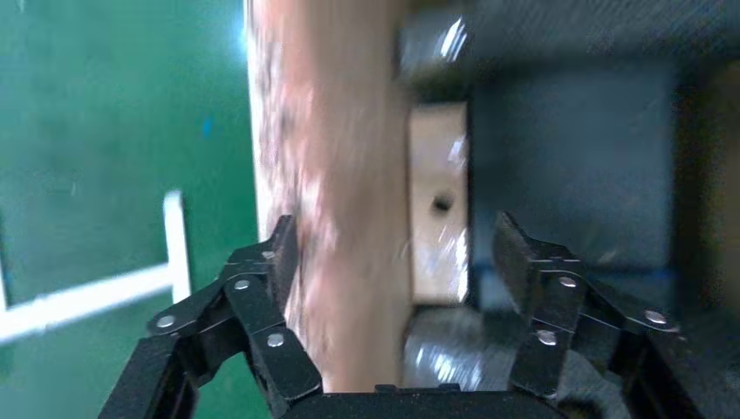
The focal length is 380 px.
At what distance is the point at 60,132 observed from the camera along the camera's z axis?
48.6 cm

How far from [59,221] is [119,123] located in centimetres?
17.9

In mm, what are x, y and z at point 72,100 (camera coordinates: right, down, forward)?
(-374, -142, 471)

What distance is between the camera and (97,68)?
0.452 m

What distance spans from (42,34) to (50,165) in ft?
0.534

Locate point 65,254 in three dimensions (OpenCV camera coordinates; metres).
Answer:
(-0.422, 0.056, 0.519)

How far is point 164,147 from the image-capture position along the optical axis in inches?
17.35

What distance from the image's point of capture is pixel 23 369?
58.7 cm

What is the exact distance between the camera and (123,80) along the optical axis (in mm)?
443

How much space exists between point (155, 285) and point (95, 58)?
0.284 metres

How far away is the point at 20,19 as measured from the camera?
47.4 centimetres

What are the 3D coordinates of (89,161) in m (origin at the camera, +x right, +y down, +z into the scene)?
(-0.359, -0.067, 0.479)

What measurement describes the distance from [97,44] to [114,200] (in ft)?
0.613

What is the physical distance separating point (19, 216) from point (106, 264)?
165 mm

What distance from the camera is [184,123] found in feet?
1.406

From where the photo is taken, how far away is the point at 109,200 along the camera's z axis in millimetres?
479

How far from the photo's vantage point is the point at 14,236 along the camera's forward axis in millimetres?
543

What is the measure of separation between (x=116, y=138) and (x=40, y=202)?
0.568 feet
